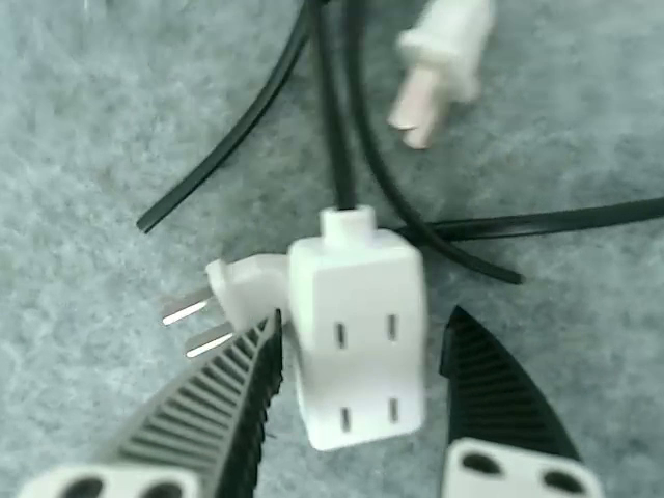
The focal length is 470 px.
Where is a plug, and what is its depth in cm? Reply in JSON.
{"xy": [358, 298], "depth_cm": 10.1}
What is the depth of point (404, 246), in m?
0.103
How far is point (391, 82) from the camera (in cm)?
12.1
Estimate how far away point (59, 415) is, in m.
0.140
